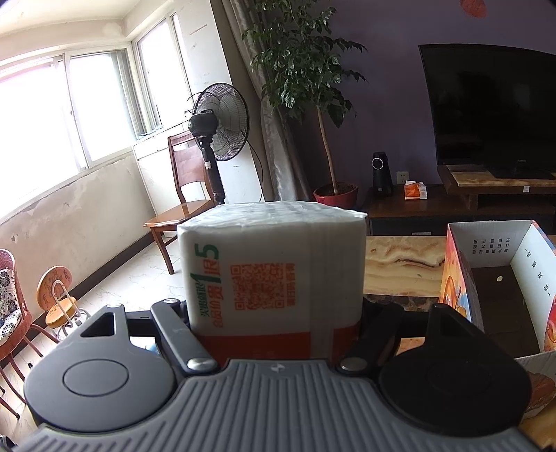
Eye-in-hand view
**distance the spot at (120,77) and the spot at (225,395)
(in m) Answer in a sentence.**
A straight line from the spot at (120,77) to the spot at (225,395) would be 3.208 m long.

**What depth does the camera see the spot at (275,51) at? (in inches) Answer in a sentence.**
The spot at (275,51) has a depth from the camera of 42.4 in.

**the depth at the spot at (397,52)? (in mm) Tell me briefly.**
The spot at (397,52) sits 1177 mm from the camera.

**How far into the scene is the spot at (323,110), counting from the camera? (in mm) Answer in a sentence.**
The camera sees the spot at (323,110) at a depth of 1167 mm.

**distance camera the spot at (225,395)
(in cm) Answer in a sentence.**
From the viewpoint of this photo, the spot at (225,395) is 4.6 cm away.

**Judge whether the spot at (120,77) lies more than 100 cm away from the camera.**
Yes

